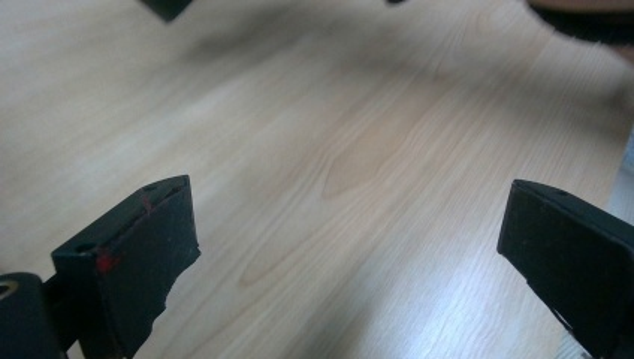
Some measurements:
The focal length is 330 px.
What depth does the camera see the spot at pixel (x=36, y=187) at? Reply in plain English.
15.6 centimetres or so.
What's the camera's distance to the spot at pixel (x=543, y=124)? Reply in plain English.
Roughly 22.0 centimetres from the viewpoint.
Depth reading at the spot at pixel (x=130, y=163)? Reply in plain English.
The spot at pixel (x=130, y=163) sits about 16.8 centimetres away.
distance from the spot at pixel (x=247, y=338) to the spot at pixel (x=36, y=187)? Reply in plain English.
Around 12.5 centimetres.
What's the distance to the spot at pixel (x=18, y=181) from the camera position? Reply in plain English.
That's 15.6 centimetres.
